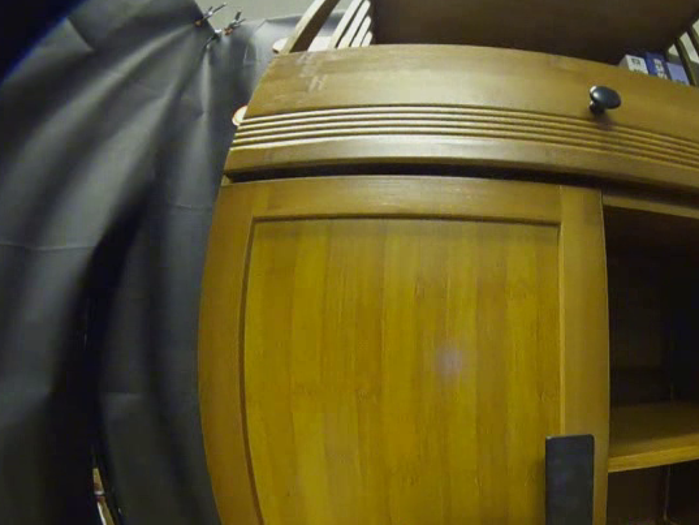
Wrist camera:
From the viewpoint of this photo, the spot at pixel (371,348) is 9 inches away.
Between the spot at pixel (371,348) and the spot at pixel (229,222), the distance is 5 inches.
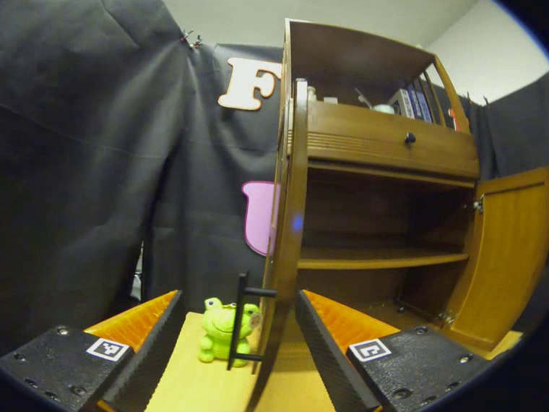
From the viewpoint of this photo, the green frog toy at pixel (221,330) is 18 inches away.
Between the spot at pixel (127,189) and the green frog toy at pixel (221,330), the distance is 18 inches.
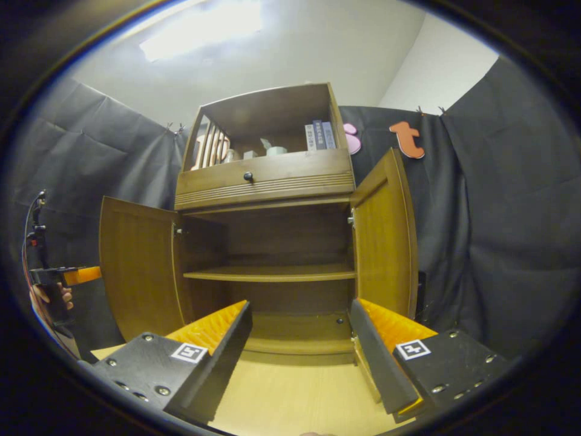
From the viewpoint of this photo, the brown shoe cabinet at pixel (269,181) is 21 inches away.
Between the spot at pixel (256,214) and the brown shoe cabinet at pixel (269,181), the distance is 7 inches.
